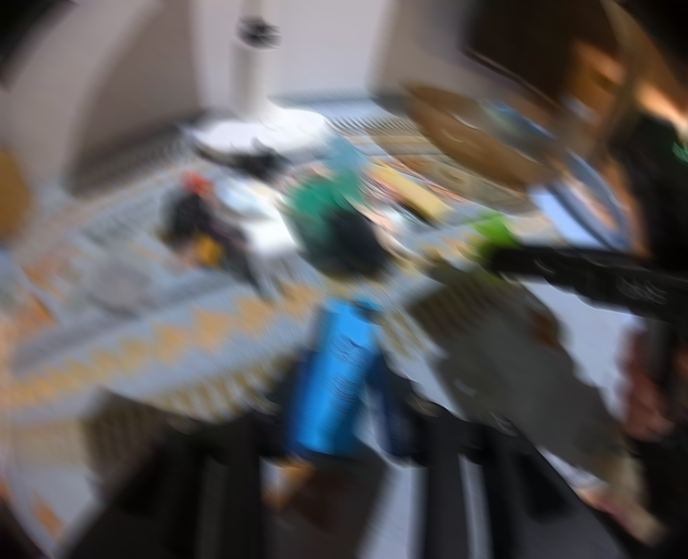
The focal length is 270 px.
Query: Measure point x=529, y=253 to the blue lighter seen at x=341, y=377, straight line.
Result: About 11.2 cm.
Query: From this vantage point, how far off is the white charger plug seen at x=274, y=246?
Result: That's 13.8 cm.
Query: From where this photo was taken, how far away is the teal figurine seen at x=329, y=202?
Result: Somewhere near 14.9 cm.
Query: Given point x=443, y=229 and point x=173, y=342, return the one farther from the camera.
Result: Point x=443, y=229 is the more distant one.
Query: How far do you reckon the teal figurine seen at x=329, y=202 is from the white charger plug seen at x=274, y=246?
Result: Approximately 4.2 cm.
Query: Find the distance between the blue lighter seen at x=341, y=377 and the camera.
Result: That's 10.8 cm.
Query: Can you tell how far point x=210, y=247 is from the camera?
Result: It's roughly 15.1 cm from the lens.
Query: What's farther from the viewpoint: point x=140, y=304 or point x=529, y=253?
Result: The farther one is point x=140, y=304.
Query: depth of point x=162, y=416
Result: Estimated at 9.9 cm.
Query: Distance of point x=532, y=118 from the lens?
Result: 54.0 cm or so.
